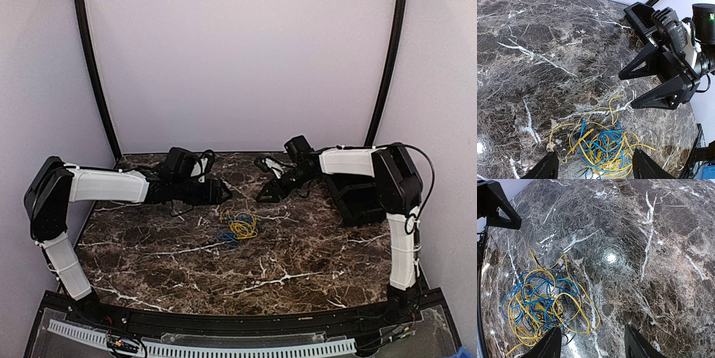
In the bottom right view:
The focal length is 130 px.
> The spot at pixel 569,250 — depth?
21.1 cm
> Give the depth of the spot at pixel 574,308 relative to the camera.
17.5 cm
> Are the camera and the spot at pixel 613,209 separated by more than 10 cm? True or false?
True
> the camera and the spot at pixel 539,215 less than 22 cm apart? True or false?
False
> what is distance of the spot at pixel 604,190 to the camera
23.3 cm
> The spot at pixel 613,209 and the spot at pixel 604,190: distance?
6.6 cm
